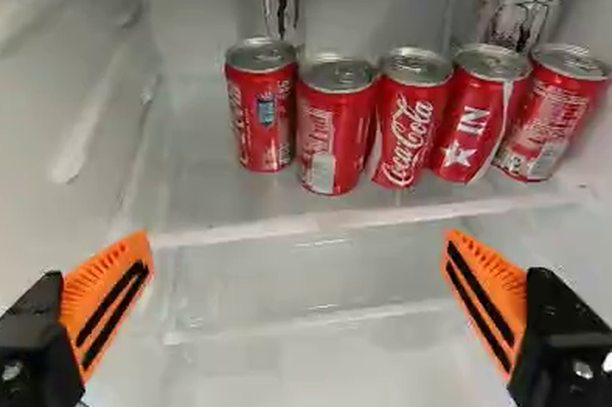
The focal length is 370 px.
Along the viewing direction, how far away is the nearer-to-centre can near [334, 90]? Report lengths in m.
approx. 0.246m

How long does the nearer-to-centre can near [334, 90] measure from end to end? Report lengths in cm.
approx. 10.9cm

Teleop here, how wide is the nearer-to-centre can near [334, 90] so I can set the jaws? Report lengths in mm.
approx. 55mm

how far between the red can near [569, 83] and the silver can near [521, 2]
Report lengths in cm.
approx. 7.7cm

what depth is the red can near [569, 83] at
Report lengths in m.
approx. 0.255m

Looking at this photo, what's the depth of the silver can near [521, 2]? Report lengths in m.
approx. 0.286m

